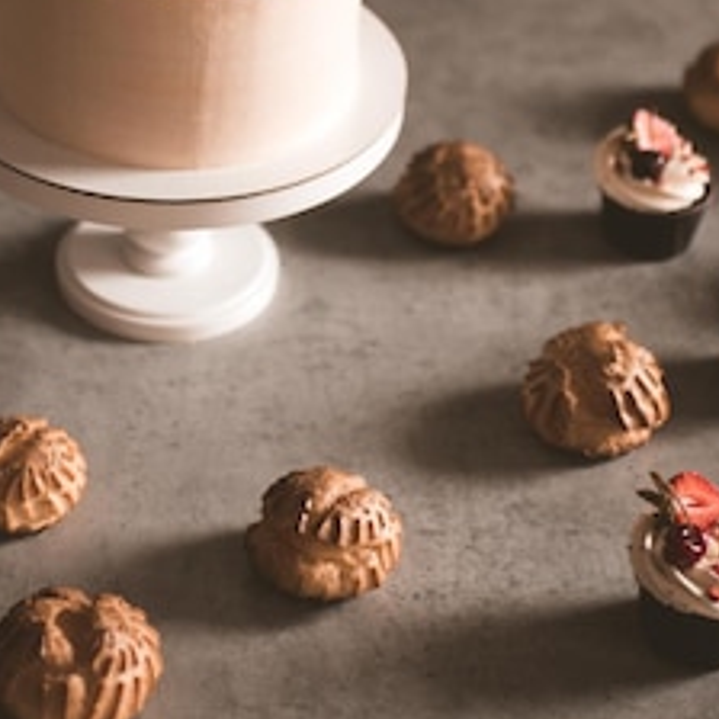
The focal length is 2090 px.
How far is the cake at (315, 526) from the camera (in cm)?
146.1
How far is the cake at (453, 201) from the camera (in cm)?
180.9
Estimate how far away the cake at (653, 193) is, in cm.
178.6
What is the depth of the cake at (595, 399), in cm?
159.9
